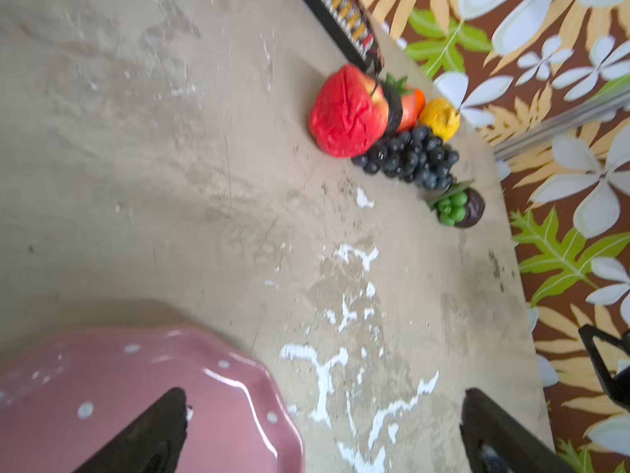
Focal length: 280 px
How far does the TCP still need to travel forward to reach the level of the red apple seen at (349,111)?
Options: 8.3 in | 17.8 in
8.3 in

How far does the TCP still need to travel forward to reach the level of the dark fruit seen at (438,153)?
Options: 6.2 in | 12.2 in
12.2 in

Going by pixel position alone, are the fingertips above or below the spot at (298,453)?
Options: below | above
above

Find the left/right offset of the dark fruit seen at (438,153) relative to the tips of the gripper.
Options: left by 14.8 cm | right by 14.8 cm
right by 14.8 cm

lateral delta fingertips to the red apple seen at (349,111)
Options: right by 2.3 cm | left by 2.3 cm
right by 2.3 cm

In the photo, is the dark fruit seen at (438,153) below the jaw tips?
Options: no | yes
no

